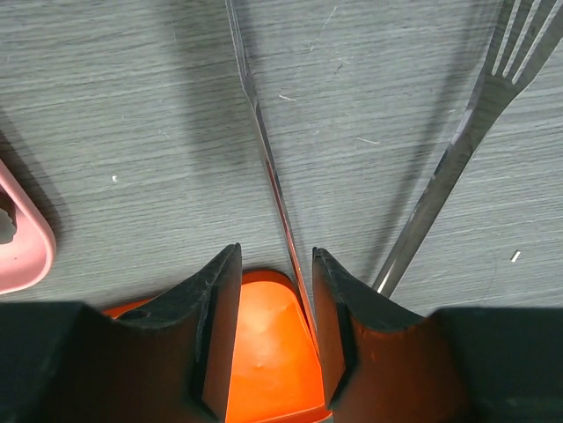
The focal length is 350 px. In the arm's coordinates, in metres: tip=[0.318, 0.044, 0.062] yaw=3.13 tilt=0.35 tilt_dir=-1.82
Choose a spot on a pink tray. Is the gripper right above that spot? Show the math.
Pink tray: pixel (26, 259)
Where the gripper would land: (270, 200)
Error right in the picture ≈ -0.139 m
Error up in the picture ≈ -0.032 m
Picture right, in the arm's axes = (cos(yaw), sin(yaw)) = (cos(3.13), sin(3.13)) = (-1.000, 0.012)
Picture up, in the arm's axes = (-sin(yaw), cos(yaw)) = (-0.012, -1.000)
Move = error right · picture right + error up · picture up = -0.139 · (-1.000, 0.012) + (-0.032) · (-0.012, -1.000) = (0.139, 0.030) m
New position = tip + move = (0.318, 0.044) + (0.139, 0.030) = (0.457, 0.074) m
Distance to move = √(0.139² + 0.030²) = 0.142 m
Lined up (within 0.02 m)? 0.142 ≥ 0.02, so no
